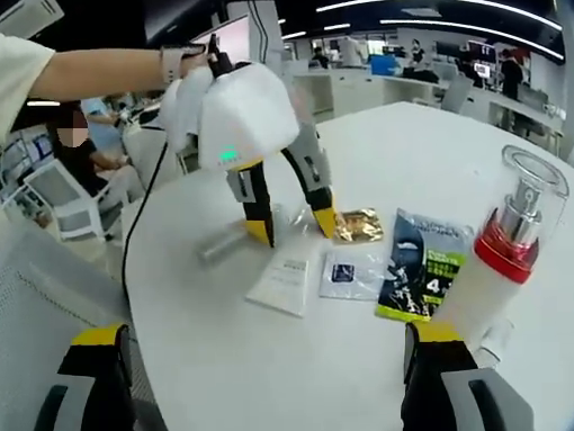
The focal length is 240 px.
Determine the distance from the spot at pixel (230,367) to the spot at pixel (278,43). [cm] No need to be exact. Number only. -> 482
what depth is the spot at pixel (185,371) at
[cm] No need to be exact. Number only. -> 17
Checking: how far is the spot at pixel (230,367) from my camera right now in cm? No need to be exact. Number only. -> 17
